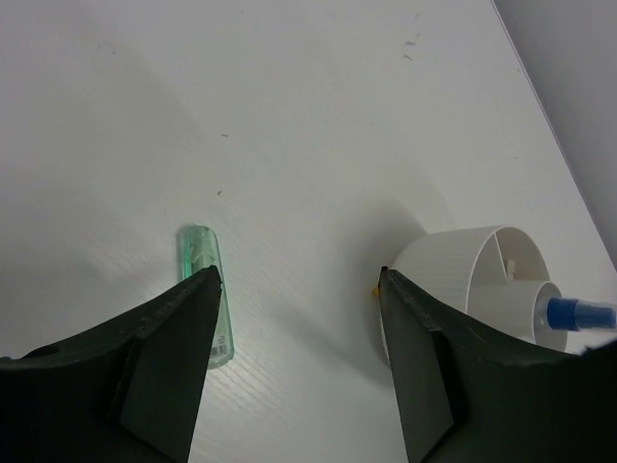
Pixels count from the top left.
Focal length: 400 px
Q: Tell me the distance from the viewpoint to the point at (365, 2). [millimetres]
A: 369 mm
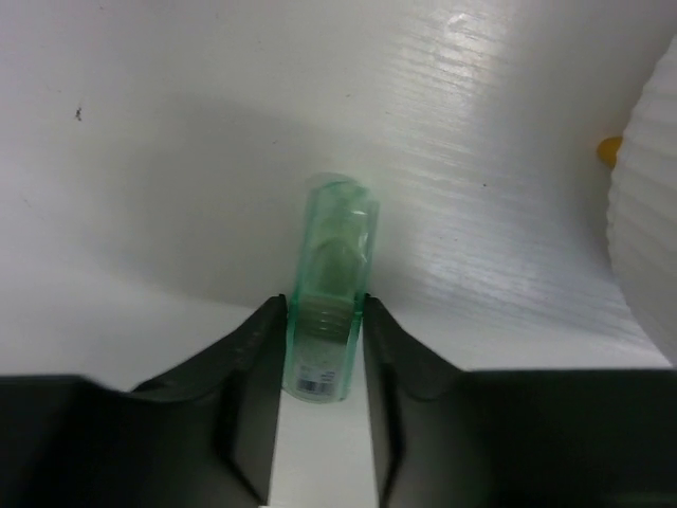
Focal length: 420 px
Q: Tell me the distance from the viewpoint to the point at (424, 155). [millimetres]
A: 125 mm
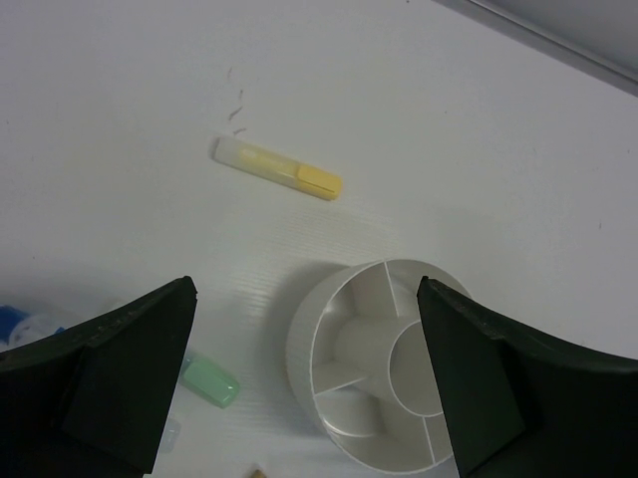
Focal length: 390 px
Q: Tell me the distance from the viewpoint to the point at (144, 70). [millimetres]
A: 334 mm
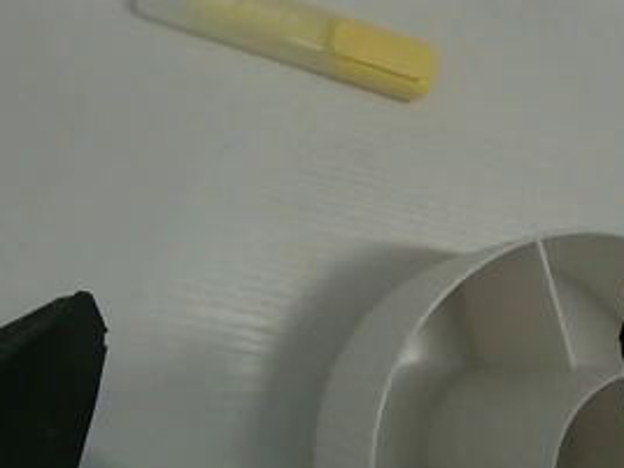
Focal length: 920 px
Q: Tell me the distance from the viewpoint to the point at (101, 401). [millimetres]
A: 328 mm
